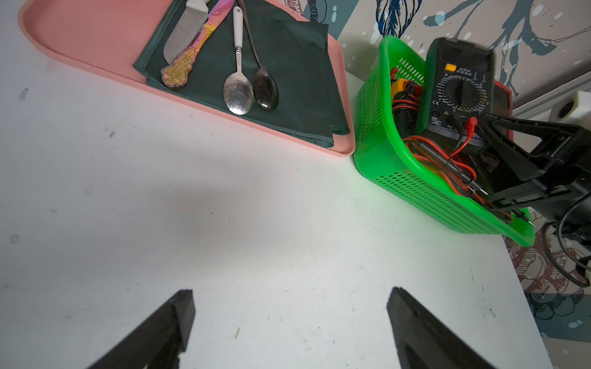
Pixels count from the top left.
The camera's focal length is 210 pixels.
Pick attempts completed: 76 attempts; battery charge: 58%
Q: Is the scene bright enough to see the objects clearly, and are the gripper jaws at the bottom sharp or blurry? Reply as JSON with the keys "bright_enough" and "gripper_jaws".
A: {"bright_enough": true, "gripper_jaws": "blurry"}
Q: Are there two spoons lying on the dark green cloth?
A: Yes, two spoons.
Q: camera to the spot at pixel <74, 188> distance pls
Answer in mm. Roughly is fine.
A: 160 mm
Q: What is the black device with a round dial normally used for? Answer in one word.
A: Measuring
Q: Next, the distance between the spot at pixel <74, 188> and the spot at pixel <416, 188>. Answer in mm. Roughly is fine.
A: 381 mm
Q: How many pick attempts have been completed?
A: 76 pick attempts have been completed.
